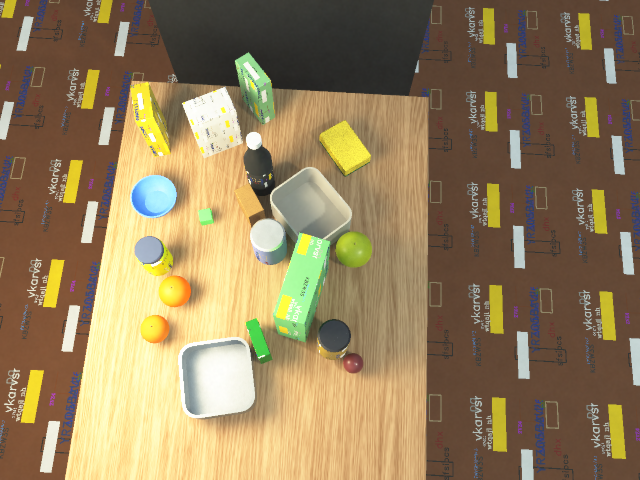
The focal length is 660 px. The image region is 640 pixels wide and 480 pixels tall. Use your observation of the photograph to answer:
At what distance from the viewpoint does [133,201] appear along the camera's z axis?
1480 millimetres

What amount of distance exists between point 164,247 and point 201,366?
0.865ft

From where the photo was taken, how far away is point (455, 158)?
2.314 m

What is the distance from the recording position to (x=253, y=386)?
1.331 metres

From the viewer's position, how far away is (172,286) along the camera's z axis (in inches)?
54.57

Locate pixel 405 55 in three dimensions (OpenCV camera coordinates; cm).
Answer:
(24.9, -53.8, 191.9)

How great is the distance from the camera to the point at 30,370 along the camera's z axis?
6.798ft

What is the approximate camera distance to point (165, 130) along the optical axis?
60.39 inches

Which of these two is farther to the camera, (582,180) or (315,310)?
(582,180)

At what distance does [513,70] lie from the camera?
2.426 meters

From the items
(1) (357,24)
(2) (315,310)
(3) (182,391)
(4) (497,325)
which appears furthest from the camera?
(4) (497,325)

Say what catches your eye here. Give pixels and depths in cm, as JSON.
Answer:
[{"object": "bin", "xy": [217, 378], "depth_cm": 138.7}, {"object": "sponge", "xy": [345, 148], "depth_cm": 151.8}]

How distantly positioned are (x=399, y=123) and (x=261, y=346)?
2.085 feet

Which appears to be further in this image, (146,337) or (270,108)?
(270,108)

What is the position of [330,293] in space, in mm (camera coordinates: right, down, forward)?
(23, 118, 1449)

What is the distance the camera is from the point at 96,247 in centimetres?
219.9

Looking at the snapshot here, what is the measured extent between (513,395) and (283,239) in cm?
108.6

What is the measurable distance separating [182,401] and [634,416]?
146.6cm
